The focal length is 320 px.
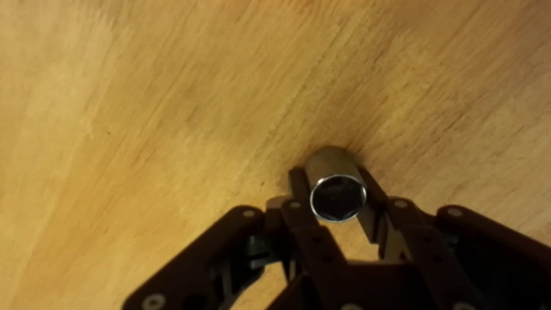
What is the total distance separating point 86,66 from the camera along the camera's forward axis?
15.2cm

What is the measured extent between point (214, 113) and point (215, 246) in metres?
0.078

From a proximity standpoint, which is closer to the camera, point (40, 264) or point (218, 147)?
point (218, 147)

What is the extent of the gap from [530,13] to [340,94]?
83mm

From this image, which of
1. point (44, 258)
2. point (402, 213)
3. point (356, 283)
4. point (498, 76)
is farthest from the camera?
point (44, 258)

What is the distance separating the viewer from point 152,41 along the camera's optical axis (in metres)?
0.145

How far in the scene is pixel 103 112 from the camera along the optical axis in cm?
16.1

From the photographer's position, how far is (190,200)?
180 millimetres

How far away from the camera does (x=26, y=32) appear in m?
0.147

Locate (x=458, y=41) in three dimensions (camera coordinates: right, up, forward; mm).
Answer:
(79, 50, 138)

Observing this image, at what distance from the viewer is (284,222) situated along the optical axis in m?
0.116

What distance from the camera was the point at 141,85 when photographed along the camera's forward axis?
0.506ft

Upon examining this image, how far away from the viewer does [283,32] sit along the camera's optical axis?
0.140 m

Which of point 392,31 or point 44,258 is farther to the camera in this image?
point 44,258

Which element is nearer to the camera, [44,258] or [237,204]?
[237,204]

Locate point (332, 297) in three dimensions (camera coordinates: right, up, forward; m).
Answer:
(0.013, -0.032, 0.072)

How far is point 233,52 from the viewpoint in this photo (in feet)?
0.476

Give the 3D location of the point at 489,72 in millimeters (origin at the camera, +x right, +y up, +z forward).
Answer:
(96, 38, 142)

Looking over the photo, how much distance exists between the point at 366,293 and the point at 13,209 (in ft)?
0.703

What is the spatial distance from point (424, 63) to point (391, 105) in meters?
0.023

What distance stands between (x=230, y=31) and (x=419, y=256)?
4.58 inches

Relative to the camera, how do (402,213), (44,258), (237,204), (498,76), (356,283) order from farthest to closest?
1. (44,258)
2. (237,204)
3. (498,76)
4. (402,213)
5. (356,283)

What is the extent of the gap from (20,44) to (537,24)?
23.2cm
